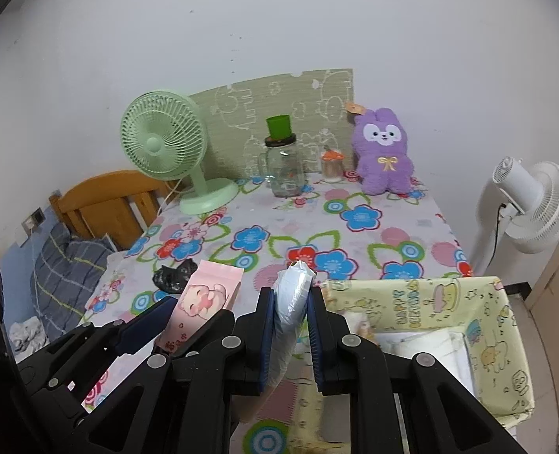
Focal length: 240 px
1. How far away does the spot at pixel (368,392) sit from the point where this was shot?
About 2.1 inches.
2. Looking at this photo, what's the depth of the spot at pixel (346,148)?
24.4 inches from the camera.
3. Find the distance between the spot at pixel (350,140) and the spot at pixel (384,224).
Around 11.3 inches, point to point.
